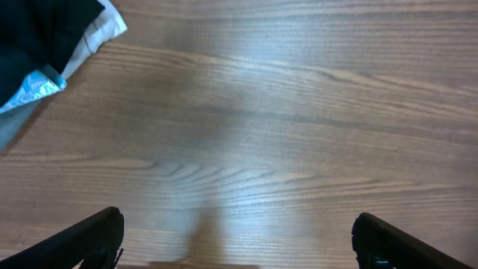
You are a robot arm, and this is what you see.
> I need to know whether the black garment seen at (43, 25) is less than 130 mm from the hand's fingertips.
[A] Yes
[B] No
B
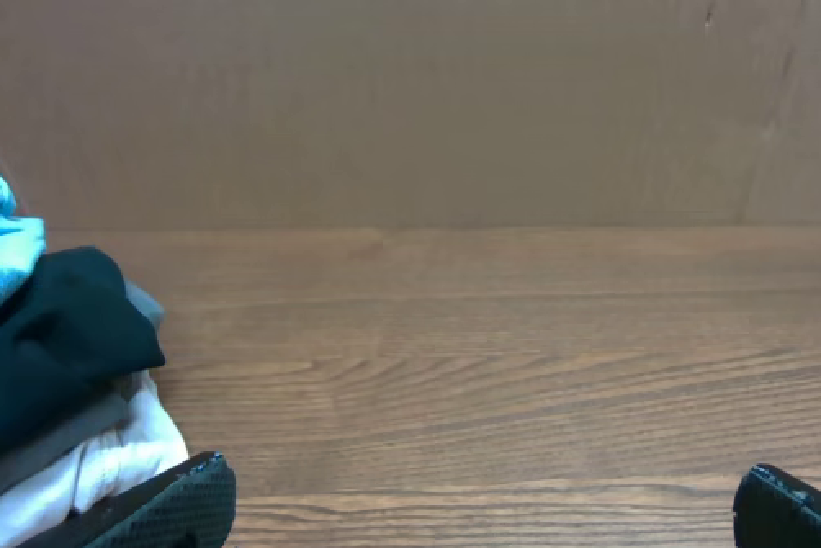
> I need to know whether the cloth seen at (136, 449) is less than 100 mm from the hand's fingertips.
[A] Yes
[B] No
B
